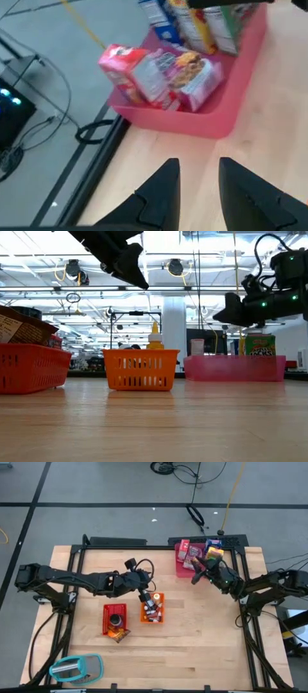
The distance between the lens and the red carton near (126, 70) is 340 mm.
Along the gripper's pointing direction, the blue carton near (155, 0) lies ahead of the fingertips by 361 mm.
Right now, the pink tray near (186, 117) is 229 mm from the gripper tips.
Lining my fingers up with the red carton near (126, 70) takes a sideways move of 66 mm to the left.
